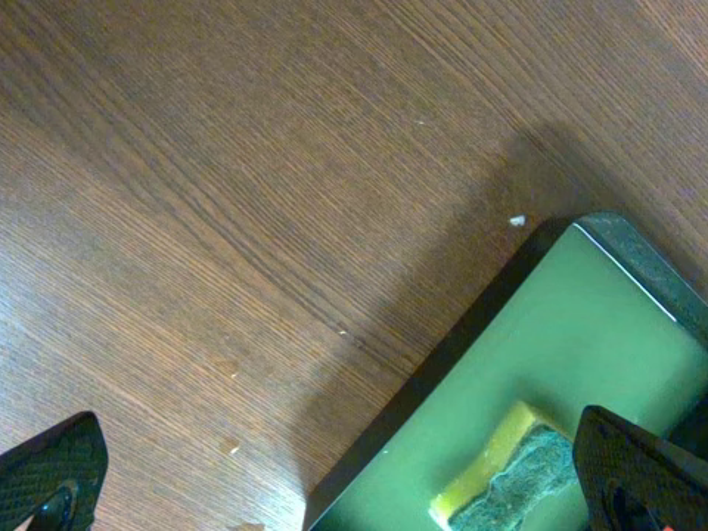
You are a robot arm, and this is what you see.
[request] What's the spatial distance between the sponge at (511, 475) and the green tray at (342, 487)? Use cm. Tell me briefly.
[reply] About 10.4 cm apart.
[request] the depth at the green tray at (342, 487)? Use cm. Tell me briefly.
[reply] About 28.4 cm.
[request] I want to know how far the spot at pixel (429, 413) is from the spot at pixel (696, 345). Use cm. Tell me briefly.
[reply] ~18.8 cm
[request] Distance between the spot at pixel (651, 372) and the spot at pixel (422, 379) please
Use cm. Tell me briefly.
[reply] That's roughly 15.9 cm.
[request] Find the depth of the sponge at (511, 475). Use cm. Tell me briefly.
[reply] Depth: 29.6 cm.
